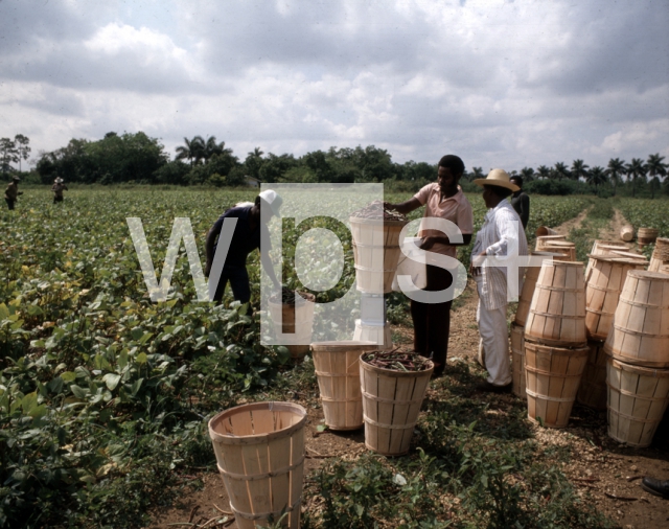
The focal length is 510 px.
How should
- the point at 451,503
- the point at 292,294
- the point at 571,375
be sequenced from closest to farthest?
the point at 451,503 < the point at 571,375 < the point at 292,294

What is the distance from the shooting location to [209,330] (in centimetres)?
452

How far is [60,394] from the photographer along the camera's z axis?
10.6ft

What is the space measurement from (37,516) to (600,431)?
3.46m

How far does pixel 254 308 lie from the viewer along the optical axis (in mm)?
5711

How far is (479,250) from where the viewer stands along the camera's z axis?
415 centimetres

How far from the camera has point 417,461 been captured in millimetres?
2936

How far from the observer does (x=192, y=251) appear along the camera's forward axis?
7.39 m

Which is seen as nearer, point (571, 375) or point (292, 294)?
point (571, 375)

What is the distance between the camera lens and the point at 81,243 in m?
8.80

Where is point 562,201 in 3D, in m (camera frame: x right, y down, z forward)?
(18.48, -5.12, 41.22)

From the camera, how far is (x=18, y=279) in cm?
591

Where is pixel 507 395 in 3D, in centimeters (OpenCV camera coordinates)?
(141, 107, 415)

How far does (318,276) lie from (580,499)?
4.12 m

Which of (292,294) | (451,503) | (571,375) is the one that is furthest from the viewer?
(292,294)

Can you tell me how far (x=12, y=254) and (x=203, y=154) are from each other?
6365cm

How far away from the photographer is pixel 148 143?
70.8 metres

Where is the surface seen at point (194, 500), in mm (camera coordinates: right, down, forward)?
(-757, 1279, 2764)

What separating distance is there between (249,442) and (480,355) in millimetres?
3127

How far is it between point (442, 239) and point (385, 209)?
1.87 ft

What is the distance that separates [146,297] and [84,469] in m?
3.26

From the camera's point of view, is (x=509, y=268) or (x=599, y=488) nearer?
(x=599, y=488)

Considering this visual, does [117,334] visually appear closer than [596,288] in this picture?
No
